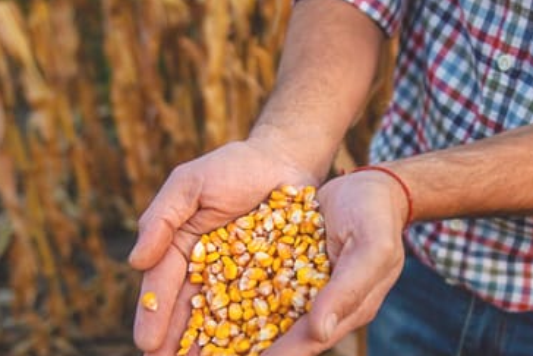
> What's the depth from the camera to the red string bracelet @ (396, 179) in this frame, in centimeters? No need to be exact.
About 83 cm.
